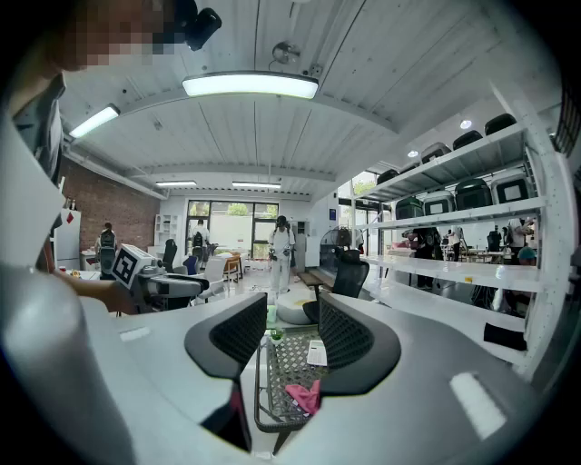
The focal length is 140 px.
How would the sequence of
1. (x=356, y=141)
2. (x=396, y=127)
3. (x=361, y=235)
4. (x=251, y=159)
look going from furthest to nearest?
(x=361, y=235) > (x=251, y=159) > (x=356, y=141) > (x=396, y=127)

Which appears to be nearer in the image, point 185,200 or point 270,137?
point 270,137

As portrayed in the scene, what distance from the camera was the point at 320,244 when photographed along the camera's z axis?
15.942 ft

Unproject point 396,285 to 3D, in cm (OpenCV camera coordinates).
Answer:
(140.8, 79.0, 147.7)

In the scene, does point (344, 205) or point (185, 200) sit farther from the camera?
point (344, 205)

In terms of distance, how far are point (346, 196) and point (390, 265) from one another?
530.5 centimetres

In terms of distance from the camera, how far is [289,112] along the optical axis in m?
1.510

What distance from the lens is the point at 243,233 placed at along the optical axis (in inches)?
190.46

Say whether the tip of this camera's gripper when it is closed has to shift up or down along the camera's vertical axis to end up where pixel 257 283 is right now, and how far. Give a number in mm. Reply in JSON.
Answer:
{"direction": "down", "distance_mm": 1474}

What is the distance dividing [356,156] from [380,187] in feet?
4.983

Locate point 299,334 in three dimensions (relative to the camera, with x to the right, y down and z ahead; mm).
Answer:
(53, 711, 760)

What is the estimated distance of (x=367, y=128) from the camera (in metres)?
1.666

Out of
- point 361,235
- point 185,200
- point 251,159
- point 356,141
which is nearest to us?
point 356,141

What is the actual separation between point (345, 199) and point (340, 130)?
444.8 cm

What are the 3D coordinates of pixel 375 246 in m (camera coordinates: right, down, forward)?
(4.244, 1.002, 6.197)

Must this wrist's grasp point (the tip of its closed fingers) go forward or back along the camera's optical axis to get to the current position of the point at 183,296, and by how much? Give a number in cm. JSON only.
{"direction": "forward", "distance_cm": 8.8}

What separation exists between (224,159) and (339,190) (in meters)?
4.849

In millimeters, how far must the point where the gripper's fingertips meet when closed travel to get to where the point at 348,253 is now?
1760

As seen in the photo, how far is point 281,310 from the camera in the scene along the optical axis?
1887 millimetres

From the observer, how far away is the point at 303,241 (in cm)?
467.2

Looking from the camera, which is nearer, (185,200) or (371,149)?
(371,149)

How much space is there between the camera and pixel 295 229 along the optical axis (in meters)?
4.673

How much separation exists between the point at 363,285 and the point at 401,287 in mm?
517

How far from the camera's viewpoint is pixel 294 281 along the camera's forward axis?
12.402 ft

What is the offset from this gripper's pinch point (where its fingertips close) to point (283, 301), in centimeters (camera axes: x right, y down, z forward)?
(-11.4, 117.4, 197.8)

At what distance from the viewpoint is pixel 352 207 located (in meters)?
1.865

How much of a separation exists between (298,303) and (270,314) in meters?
0.477
